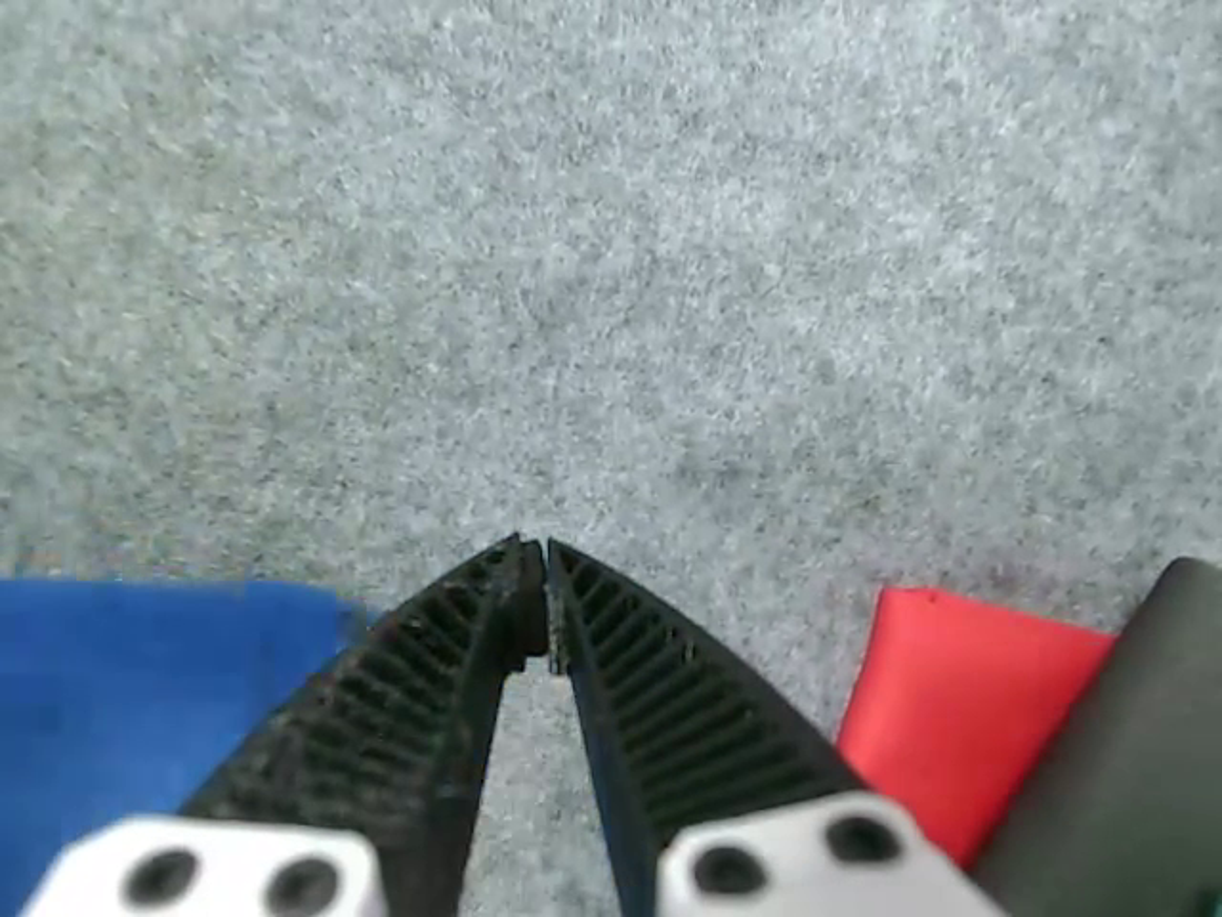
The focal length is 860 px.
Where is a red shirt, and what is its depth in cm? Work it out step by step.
Position in the image: (955, 696)
Edges: (869, 640), (1041, 753)
Size in pixels = √((1041 - 869)² + (753 - 640)²) = 206 px
True size ≈ 3.4 cm
Distance from the camera = focal length × true size / size in pixels = 860 × 3.4 / 206 = 14.2 cm
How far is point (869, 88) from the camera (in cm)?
15.3
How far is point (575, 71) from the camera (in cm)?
15.3
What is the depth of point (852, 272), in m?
0.155
